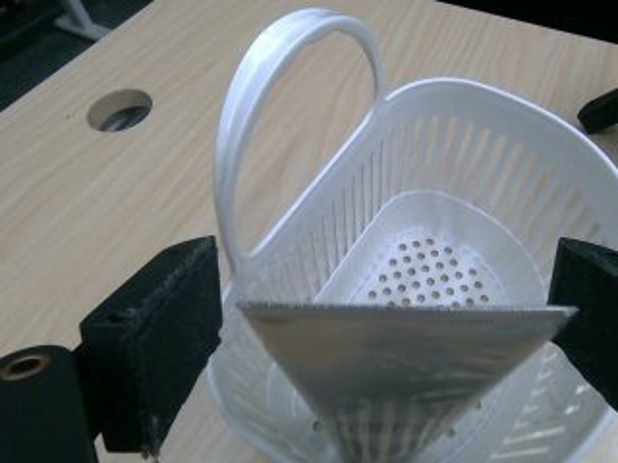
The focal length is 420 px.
Query: In terms of distance to the camera, which is greater: the spot at pixel [373, 342] or the spot at pixel [28, 116]?
Result: The spot at pixel [28, 116]
Query: The spot at pixel [427, 375] from the upright loop handle near [242, 112], distance?
Result: 72 millimeters
Query: Tell me the distance from the camera to the upright loop handle near [242, 112].
Result: 102 millimeters
Query: Now find how far the spot at pixel [58, 78] is from the spot at pixel [28, 116].
Result: 47 millimeters
Query: So which is further, the spot at pixel [290, 120] or the spot at pixel [58, 78]?
Result: The spot at pixel [58, 78]
Query: Find the distance between the spot at pixel [280, 87] and the camera.
Result: 339 millimeters
